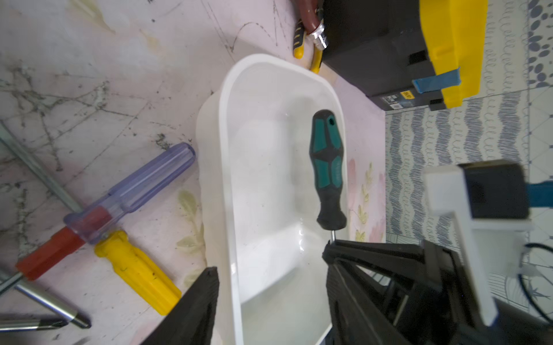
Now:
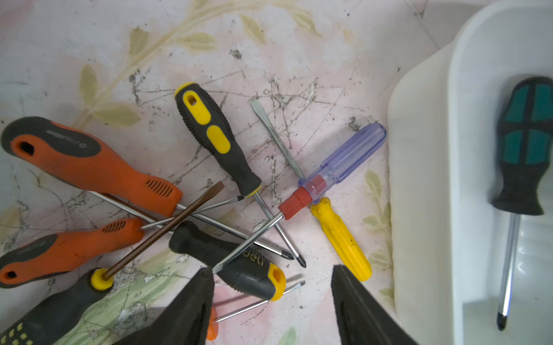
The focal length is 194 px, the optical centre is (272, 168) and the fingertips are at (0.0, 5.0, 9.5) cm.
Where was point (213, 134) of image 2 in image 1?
out of view
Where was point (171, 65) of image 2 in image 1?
out of view
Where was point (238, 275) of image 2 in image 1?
out of view
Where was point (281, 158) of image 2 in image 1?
[38, 184]
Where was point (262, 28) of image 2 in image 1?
out of view
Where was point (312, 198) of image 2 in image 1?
[84, 240]
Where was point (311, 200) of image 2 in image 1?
[83, 242]
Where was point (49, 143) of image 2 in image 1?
out of view
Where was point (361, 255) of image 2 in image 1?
[167, 286]
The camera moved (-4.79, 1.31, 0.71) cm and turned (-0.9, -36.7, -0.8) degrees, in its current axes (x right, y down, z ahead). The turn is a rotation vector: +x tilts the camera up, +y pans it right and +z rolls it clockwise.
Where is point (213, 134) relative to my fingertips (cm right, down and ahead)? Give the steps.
In image 1: out of view, so can't triangulate
Depth by eye ≈ 13.0 cm
Right of the camera ≈ -4.0 cm
Down from the camera ≈ -2.1 cm
Offset = (right, down, depth) − fingertips = (-4.0, -2.1, 13.0) − (0.0, 5.0, 9.5) = (-4.0, -7.1, 3.5) cm
Between the fingers? no
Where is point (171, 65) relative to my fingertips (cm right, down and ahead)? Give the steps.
In image 1: out of view, so can't triangulate
Depth by eye ≈ 14.7 cm
Right of the camera ≈ -7.7 cm
Down from the camera ≈ -7.3 cm
Offset = (right, down, depth) − fingertips = (-7.7, -7.3, 14.7) − (0.0, 5.0, 9.5) = (-7.7, -12.3, 5.2) cm
Between the fingers? no
